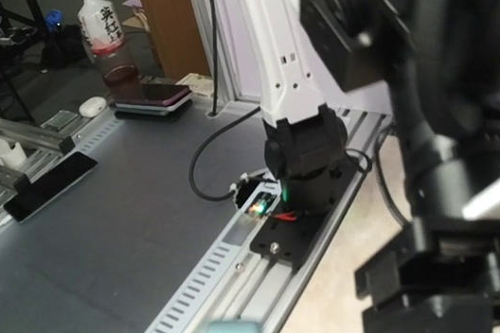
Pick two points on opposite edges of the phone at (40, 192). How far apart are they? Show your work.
Physical size ≈ 16.0 cm
Edges: (11, 214), (88, 157)
Size in pixels = √((88 - 11)² + (214 - 157)²) = 96 px
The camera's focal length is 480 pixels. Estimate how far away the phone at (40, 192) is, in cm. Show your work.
Depth = focal length · physical size / size in pixels = 480 · 16.0 / 96 = 80.0 cm
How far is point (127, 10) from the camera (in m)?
3.468
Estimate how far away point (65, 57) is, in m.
3.535
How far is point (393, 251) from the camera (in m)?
0.172
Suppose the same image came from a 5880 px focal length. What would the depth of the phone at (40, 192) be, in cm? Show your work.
Depth = focal length · physical size / size in pixels = 5880 · 16.0 / 96 = 980.0 cm
